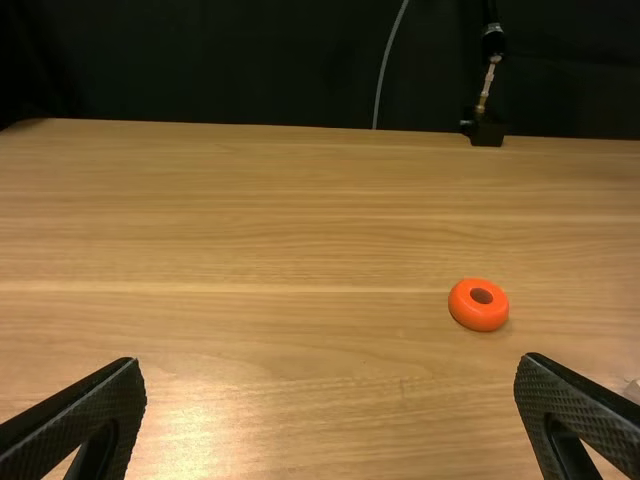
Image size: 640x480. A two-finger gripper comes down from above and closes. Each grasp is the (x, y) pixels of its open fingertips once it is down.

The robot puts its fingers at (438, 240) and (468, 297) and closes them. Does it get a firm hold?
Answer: No

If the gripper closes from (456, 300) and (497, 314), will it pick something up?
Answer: No

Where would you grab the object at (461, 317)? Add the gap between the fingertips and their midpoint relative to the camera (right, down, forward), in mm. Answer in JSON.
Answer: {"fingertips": [[435, 293], [519, 329]], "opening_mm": 64, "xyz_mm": [115, 56, 295]}

